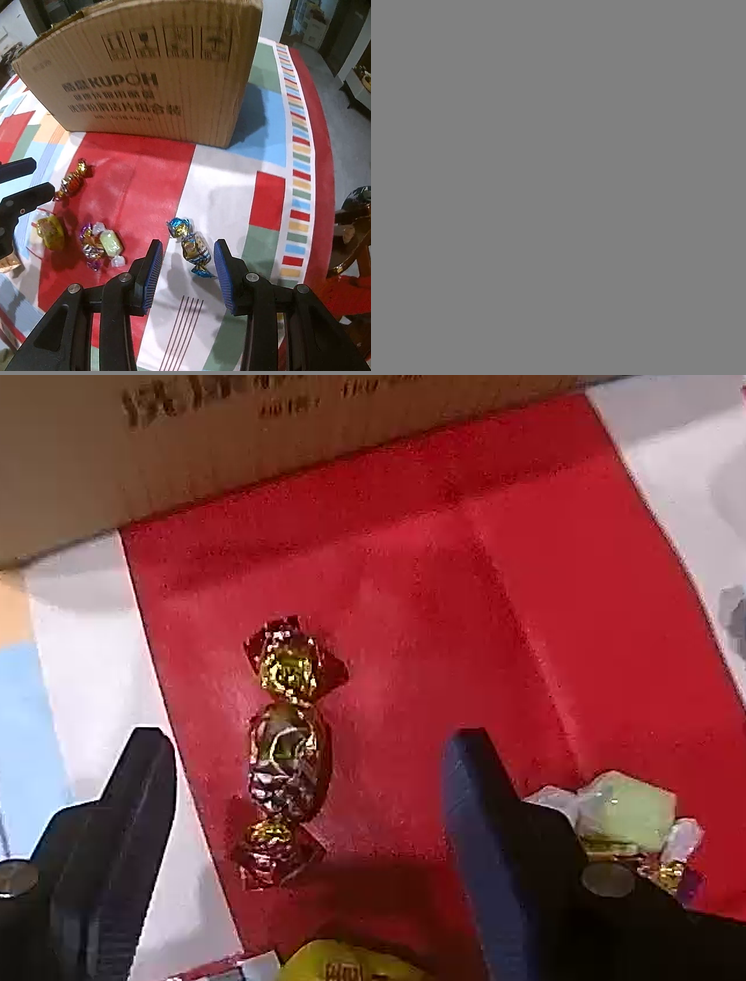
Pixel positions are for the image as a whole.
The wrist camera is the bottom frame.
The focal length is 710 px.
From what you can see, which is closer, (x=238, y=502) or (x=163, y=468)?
(x=163, y=468)

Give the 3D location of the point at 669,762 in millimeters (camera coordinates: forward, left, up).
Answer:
(192, -85, -26)

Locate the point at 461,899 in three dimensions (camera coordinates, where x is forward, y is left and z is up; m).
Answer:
(0.177, -0.023, -0.057)

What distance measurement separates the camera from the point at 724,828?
0.620 feet

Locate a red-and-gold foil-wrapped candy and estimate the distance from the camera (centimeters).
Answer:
(289, 746), 16.7 centimeters

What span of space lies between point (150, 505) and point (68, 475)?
3.2 centimetres

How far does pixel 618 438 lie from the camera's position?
220 millimetres

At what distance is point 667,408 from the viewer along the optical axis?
22.6 cm

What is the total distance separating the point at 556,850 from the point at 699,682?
13.4 centimetres

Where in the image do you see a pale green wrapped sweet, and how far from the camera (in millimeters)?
(630,809), 177 millimeters

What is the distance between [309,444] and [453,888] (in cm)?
12.4

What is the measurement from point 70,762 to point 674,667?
17.2 centimetres

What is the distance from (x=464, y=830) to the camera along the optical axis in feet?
0.342

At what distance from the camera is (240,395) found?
151 millimetres

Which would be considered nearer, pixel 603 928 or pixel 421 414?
pixel 603 928

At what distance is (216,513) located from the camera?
0.647 ft

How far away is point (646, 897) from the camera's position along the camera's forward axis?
0.256ft

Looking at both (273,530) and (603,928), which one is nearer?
(603,928)

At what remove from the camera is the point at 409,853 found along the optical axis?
179 millimetres
